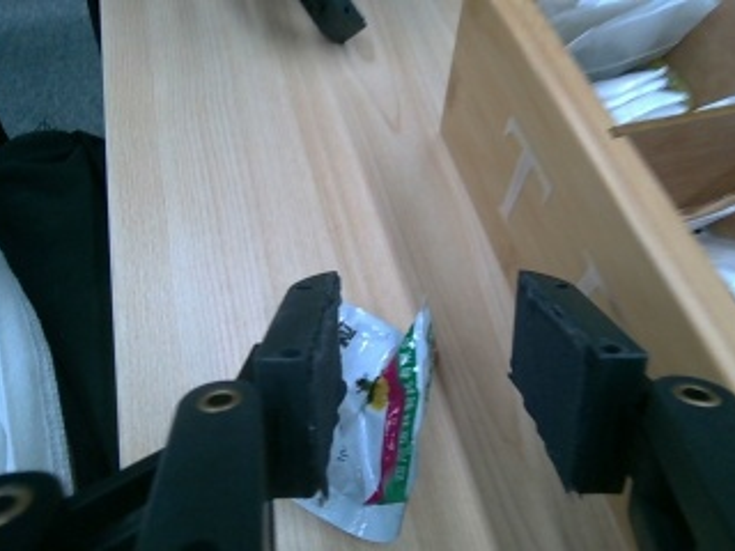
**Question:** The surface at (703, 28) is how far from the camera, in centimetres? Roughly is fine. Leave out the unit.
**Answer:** 17

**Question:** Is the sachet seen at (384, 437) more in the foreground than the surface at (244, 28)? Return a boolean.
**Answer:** True

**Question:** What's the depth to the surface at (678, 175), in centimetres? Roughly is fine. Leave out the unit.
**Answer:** 15

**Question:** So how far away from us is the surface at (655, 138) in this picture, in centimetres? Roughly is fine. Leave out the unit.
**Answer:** 13

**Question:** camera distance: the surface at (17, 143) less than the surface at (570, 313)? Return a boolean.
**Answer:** False

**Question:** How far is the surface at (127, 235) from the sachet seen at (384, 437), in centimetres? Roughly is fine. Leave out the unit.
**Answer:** 13

